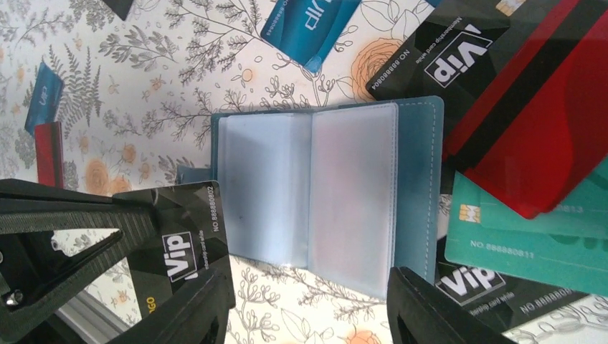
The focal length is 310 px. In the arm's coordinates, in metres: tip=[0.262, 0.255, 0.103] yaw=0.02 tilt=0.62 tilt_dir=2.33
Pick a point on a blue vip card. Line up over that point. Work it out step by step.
Blue vip card: at (305, 25)
Going straight down, the gripper lands at: (370, 242)
Error right in the image ~ -0.046 m
Error up in the image ~ 0.130 m
Image right, in the arm's axes = (cos(yaw), sin(yaw)) = (cos(0.02), sin(0.02)) = (1.000, 0.020)
Image up, in the arm's axes = (-sin(yaw), cos(yaw)) = (-0.020, 1.000)
Move = error right * image right + error up * image up = -0.046 * (1.000, 0.020) + 0.130 * (-0.020, 1.000) = (-0.049, 0.129) m
New position = tip + move = (0.262, 0.255) + (-0.049, 0.129) = (0.213, 0.384) m
Distance to move = sqrt((-0.049)**2 + 0.129**2) = 0.138 m
Lined up before moving (within 0.02 m)? 0.138 >= 0.02, so no
